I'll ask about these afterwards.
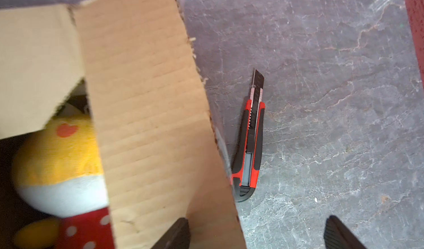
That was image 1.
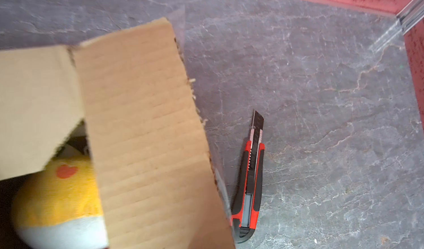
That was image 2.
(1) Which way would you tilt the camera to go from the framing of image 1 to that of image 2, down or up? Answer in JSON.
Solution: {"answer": "up"}
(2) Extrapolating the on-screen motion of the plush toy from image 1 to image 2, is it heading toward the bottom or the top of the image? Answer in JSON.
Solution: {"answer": "the bottom"}
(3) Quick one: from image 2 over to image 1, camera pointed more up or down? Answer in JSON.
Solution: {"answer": "down"}
